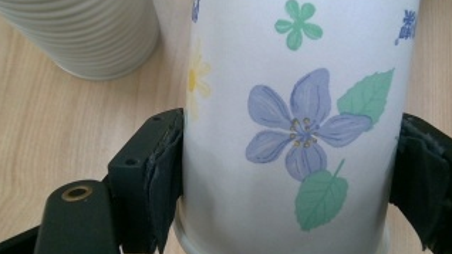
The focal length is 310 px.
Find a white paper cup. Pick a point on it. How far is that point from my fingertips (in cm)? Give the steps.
Where the fingertips would meet: pixel (278, 143), depth ~ 11.2 cm
White paper cup: pixel (303, 31), depth ~ 6.3 cm
Ahead = object depth - fingertip depth = 6.3 - 11.2 = -4.9 cm
Right of the fingertips ~ 0.0 cm
Down from the fingertips ~ -2.6 cm
Distance = sqrt(ahead**2 + right**2 + down**2) = sqrt((-4.9)**2 + 0.0**2 + (-2.6)**2) = 5.5 cm
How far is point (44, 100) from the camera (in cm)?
18.7
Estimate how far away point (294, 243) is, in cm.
7.3
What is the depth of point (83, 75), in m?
0.188
